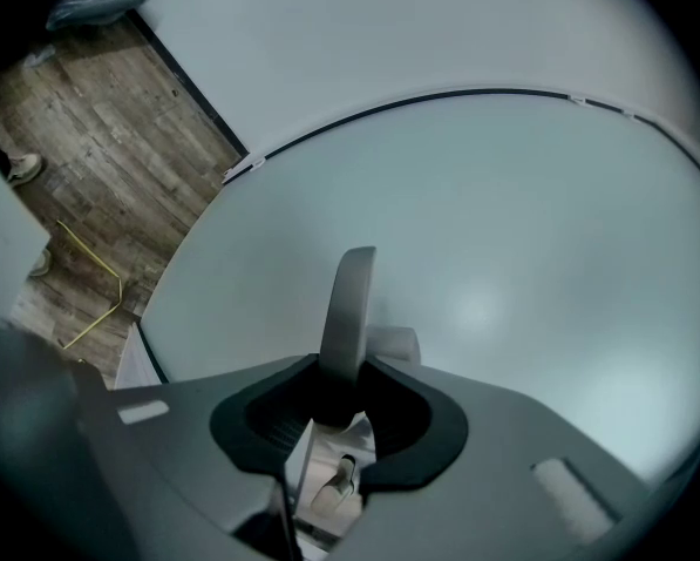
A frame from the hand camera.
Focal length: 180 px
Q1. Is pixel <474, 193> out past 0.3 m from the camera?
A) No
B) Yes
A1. A) No

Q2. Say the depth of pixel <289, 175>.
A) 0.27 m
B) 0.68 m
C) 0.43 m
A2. C) 0.43 m

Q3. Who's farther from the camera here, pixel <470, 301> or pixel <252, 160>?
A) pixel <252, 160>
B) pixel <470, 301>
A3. A) pixel <252, 160>

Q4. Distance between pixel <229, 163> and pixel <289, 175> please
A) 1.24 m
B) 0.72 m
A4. B) 0.72 m

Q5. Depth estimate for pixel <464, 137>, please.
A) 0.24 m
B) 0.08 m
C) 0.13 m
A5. A) 0.24 m

